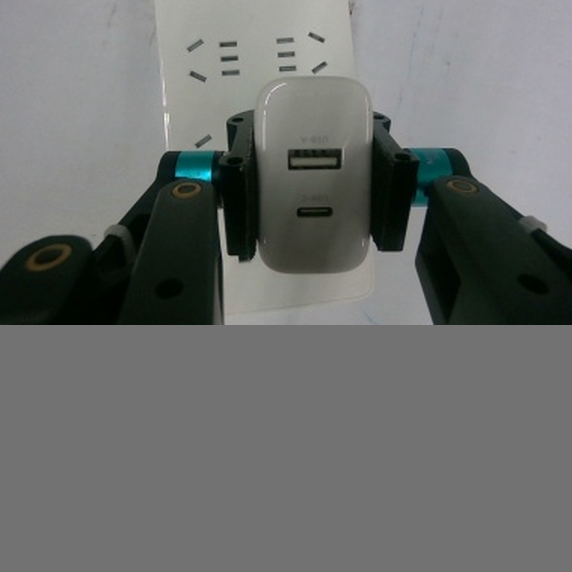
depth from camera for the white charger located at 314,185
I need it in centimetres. 9.4 centimetres
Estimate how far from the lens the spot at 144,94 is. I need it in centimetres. 16.7 centimetres
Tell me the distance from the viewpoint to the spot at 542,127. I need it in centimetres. 18.9 centimetres
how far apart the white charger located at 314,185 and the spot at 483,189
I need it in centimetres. 4.1 centimetres
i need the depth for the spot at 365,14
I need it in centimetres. 17.9 centimetres
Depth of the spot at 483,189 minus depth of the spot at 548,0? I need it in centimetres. -11.3 centimetres
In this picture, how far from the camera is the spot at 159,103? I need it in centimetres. 16.8 centimetres
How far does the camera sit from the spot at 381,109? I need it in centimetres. 18.0 centimetres
